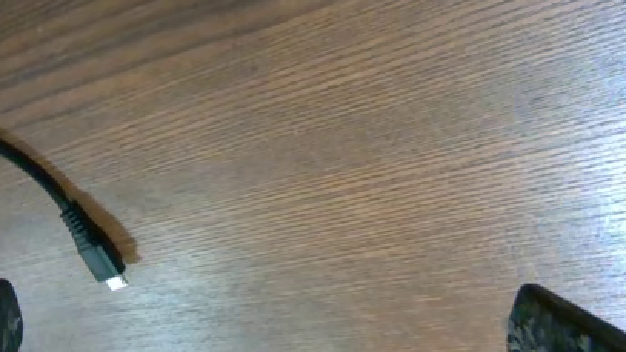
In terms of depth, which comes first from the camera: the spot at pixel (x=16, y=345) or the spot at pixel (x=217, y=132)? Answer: the spot at pixel (x=16, y=345)
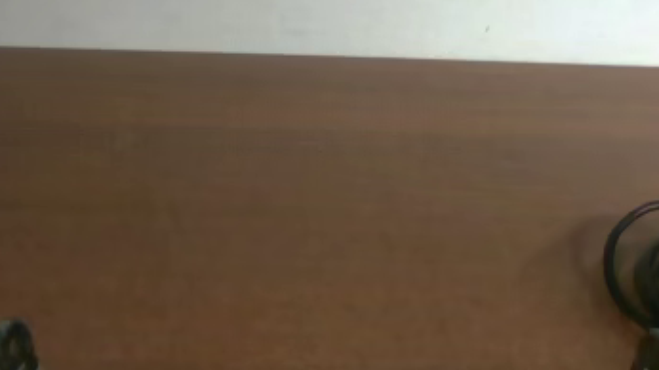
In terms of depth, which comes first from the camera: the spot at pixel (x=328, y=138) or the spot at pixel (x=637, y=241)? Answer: the spot at pixel (x=637, y=241)
